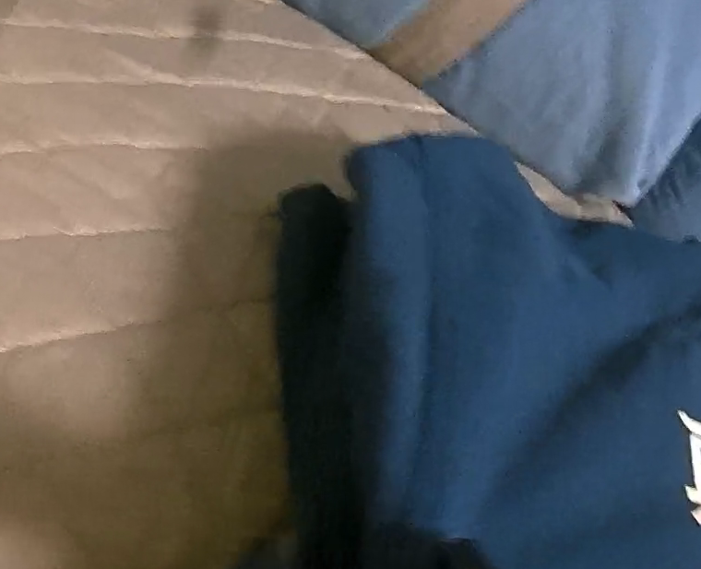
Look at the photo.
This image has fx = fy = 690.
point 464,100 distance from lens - 0.44 m
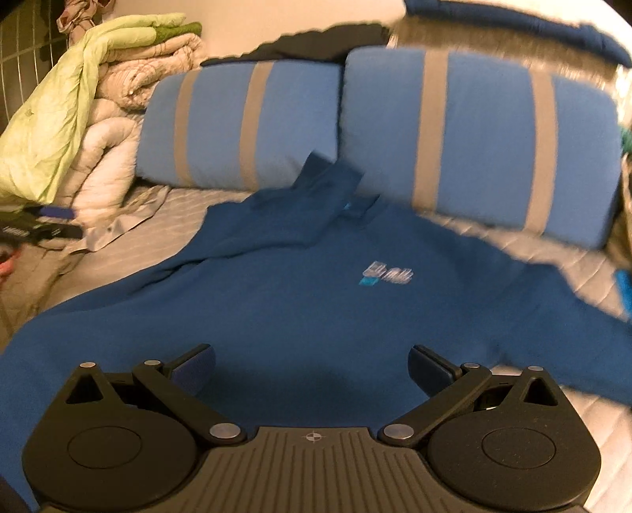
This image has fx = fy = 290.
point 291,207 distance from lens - 0.50 m
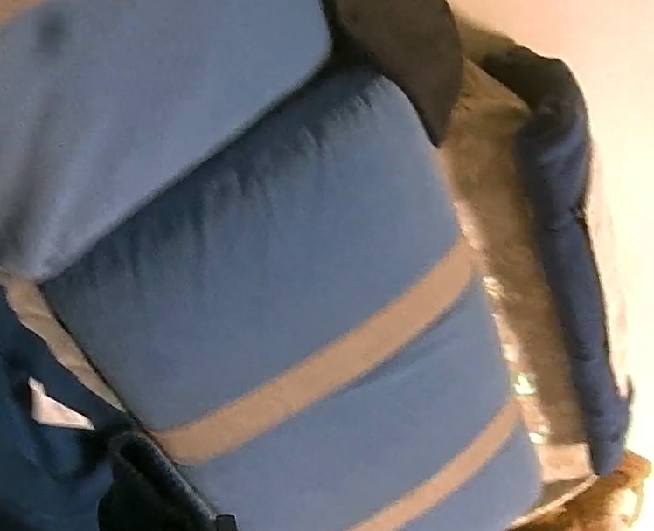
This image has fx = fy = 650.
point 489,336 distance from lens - 0.63 m
